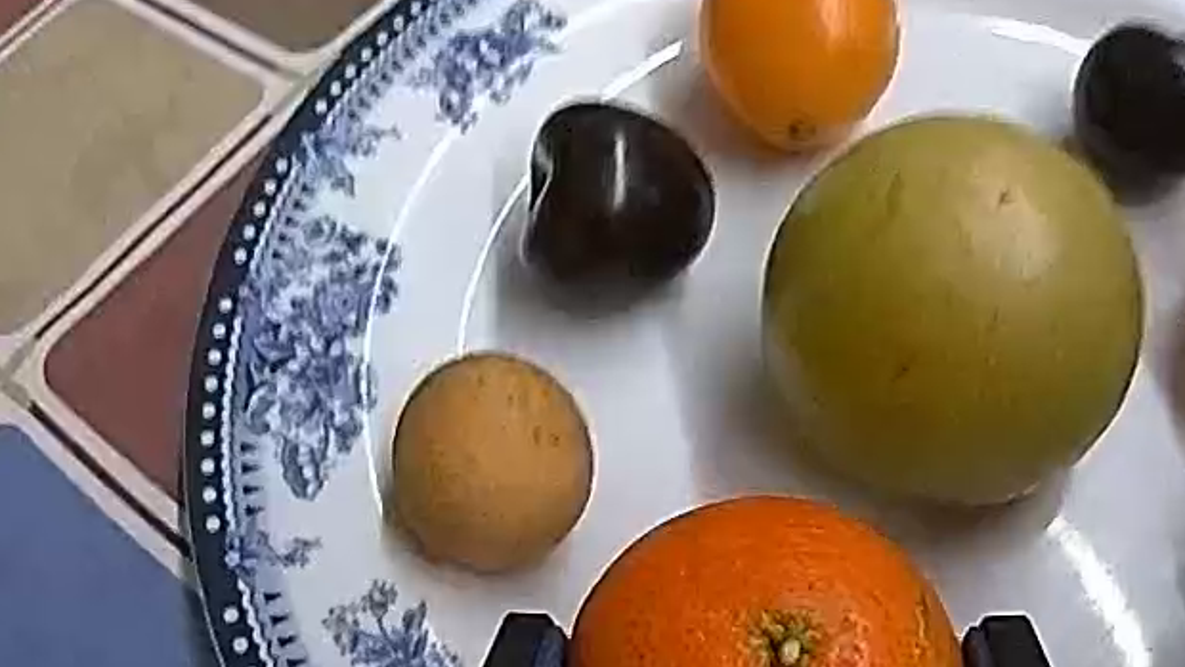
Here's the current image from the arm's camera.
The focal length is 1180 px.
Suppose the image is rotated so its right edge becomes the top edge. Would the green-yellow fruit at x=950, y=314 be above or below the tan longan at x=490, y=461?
above
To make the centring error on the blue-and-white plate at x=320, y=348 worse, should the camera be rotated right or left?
right
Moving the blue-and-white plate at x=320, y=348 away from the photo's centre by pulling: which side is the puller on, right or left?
left
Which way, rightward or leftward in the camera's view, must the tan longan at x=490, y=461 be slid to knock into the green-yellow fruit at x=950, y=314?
rightward
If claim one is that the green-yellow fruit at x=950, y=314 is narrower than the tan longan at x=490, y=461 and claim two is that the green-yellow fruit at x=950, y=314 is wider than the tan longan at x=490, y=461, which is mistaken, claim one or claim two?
claim one
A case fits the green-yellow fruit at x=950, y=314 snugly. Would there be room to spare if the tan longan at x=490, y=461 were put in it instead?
yes
